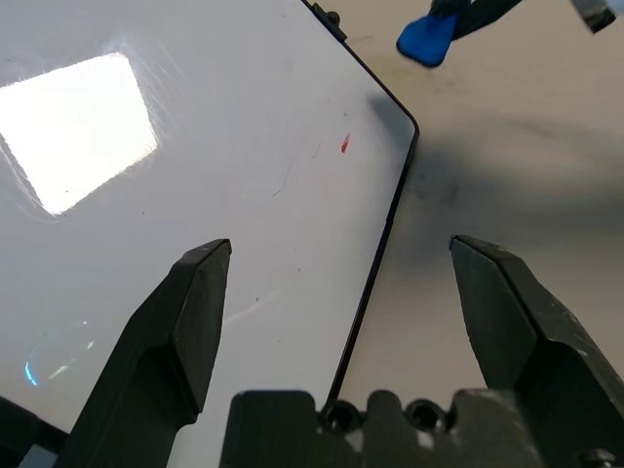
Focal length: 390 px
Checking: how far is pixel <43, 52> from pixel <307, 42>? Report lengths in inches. About 7.7 inches.
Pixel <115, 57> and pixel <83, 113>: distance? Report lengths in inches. About 1.7 inches.
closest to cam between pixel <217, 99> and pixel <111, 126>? Pixel <111, 126>.
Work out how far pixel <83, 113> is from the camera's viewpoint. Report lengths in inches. About 7.6 inches.
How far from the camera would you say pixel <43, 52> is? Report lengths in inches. About 7.6 inches.
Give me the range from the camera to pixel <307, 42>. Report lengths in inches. About 12.6 inches.
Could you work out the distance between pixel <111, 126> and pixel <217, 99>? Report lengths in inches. About 2.8 inches.
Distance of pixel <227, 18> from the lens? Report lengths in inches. About 10.9 inches.
